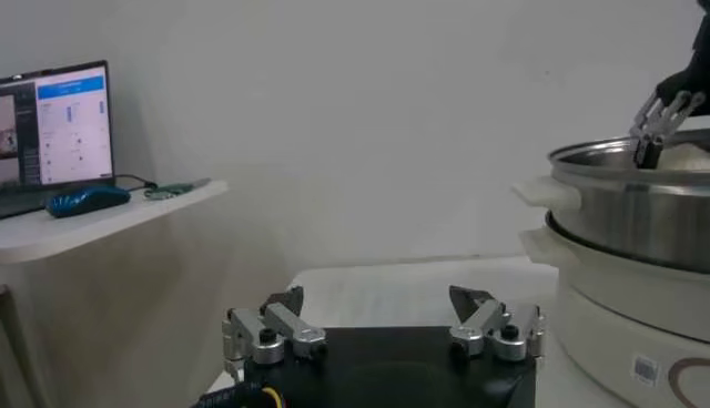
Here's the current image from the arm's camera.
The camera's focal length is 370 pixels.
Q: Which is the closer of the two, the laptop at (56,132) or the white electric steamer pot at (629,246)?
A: The white electric steamer pot sits closer.
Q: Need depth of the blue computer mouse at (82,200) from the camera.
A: I'd say 467 mm.
